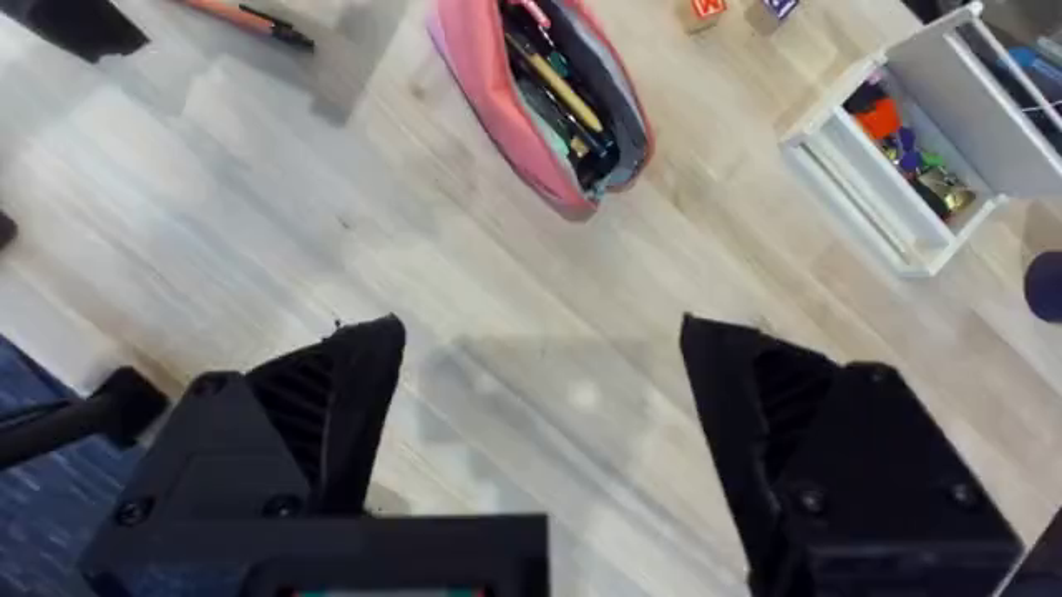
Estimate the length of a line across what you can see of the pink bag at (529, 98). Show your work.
True size ≈ 12.0 cm
Endpoints: (484, 126), (611, 48)
Size in pixels = √((611 - 484)² + (126 - 48)²) = 149 px
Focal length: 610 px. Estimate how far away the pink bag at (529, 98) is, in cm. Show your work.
Depth = focal length × true size / size in pixels = 610 × 12.0 / 149 = 49.1 cm
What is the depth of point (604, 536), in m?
0.547
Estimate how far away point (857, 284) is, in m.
0.589
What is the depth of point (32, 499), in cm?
122.3
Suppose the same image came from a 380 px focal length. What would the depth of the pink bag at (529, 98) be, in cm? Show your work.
Depth = focal length × true size / size in pixels = 380 × 12.0 / 149 = 30.6 cm
